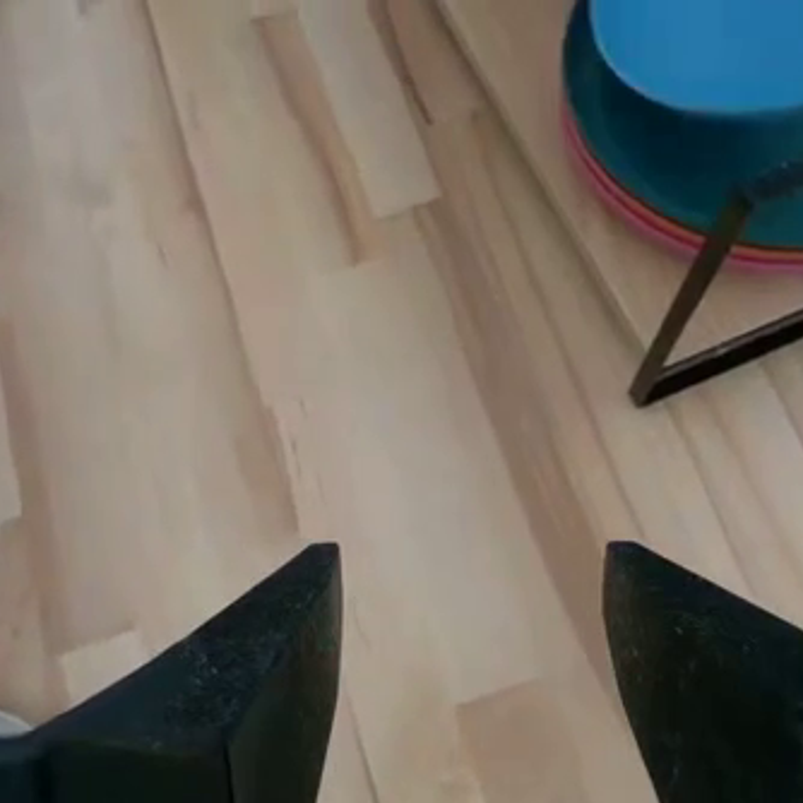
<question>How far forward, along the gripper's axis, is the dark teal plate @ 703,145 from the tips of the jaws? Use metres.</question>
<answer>0.278</answer>
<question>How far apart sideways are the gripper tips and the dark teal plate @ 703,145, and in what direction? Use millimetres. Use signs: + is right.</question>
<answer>124</answer>
